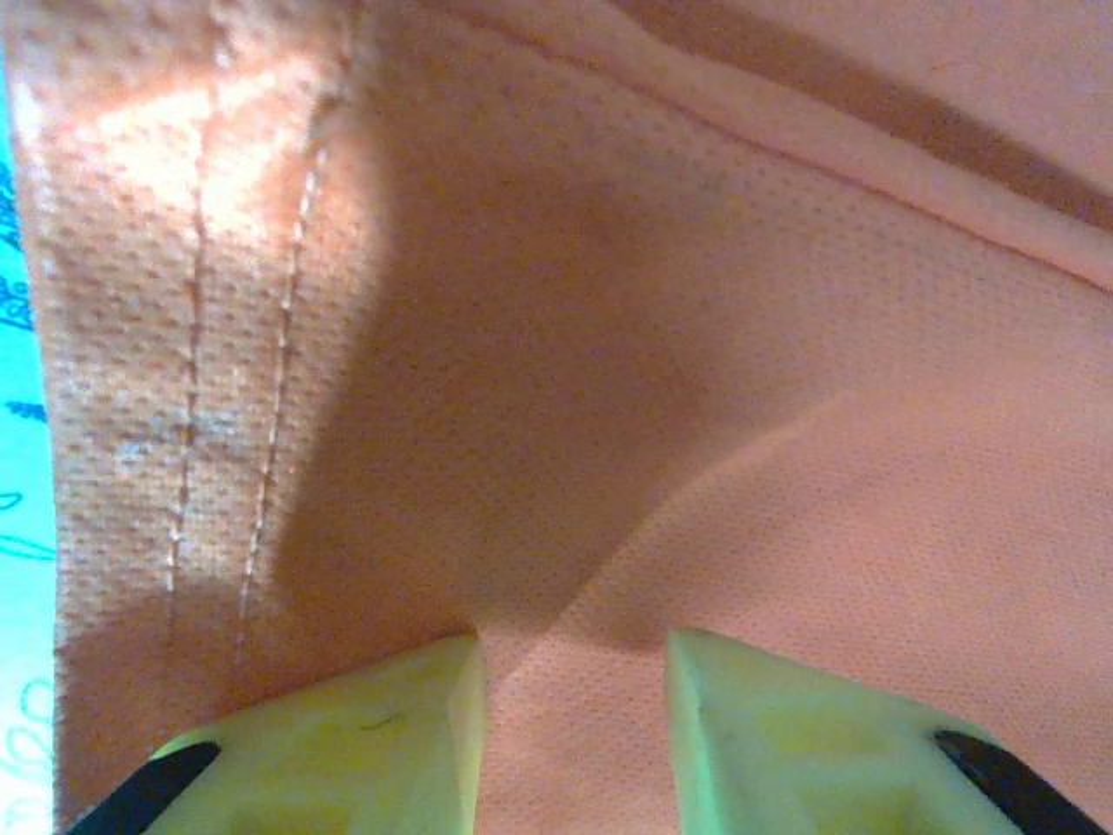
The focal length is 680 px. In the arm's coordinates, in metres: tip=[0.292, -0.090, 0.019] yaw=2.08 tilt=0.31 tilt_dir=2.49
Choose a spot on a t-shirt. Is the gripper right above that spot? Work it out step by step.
T-shirt: at (574, 437)
Where the gripper would land: (566, 646)
Offset right in the image ≈ 0.002 m
Offset up in the image ≈ 0.032 m
Image right, in the arm's axes = (cos(yaw), sin(yaw)) = (cos(2.08), sin(2.08)) = (-0.487, 0.873)
Image up, in the arm's axes = (-sin(yaw), cos(yaw)) = (-0.873, -0.487)
Move = offset right × image right + offset up × image up = 0.002 × (-0.487, 0.873) + 0.032 × (-0.873, -0.487) = (-0.029, -0.014) m
Goal = tip + move = (0.292, -0.090) + (-0.029, -0.014) = (0.263, -0.104) m
Length of the move = √((-0.029)² + (-0.014)²) = 0.032 m
Lined up (within 0.02 m)? 0.032 ≥ 0.02, so no
